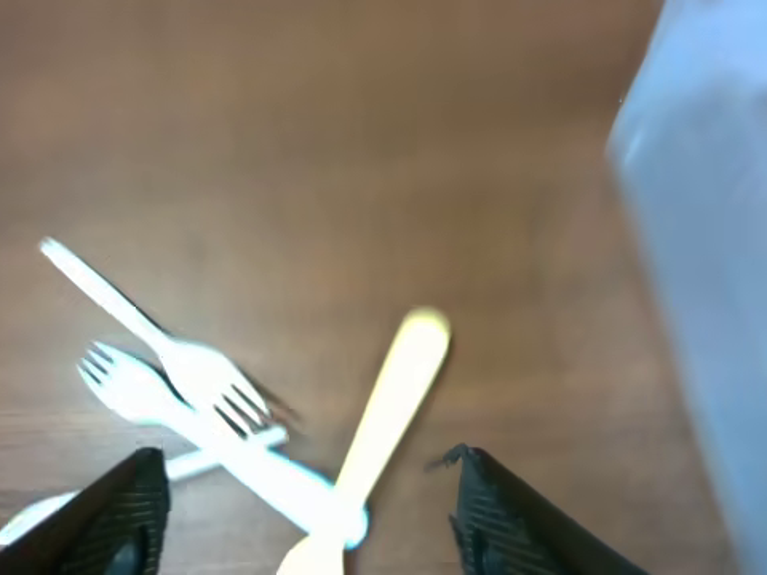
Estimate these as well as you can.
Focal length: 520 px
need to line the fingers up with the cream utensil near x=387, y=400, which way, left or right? Right.
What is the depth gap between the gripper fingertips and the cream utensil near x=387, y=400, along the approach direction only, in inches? 4.6 in.
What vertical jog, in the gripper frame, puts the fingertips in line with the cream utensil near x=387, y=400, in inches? Down by 2.9 in.
